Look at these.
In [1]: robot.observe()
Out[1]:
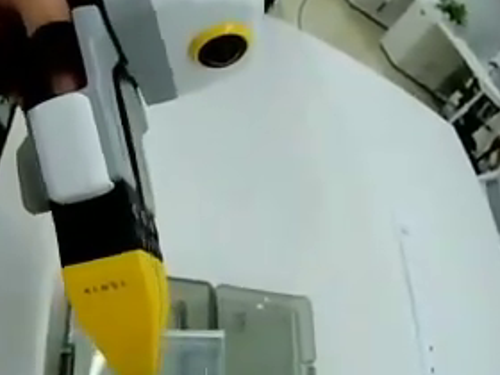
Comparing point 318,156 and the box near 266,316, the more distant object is point 318,156.
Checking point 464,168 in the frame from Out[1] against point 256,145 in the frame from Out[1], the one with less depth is point 256,145 in the frame from Out[1].
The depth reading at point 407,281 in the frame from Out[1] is 54.6cm.
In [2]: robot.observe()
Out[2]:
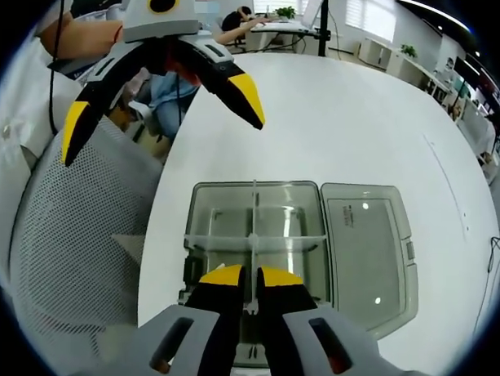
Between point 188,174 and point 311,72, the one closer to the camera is point 188,174.
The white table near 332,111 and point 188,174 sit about 28.2cm from each other.
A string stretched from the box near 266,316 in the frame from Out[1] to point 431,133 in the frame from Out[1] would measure 84.5cm.
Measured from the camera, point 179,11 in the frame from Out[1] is 12.6cm away.
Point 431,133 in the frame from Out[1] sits 96.7cm from the camera.
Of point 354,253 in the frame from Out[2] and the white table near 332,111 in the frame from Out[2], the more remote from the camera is the white table near 332,111 in the frame from Out[2].
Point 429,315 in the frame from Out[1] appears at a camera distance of 54.1cm.
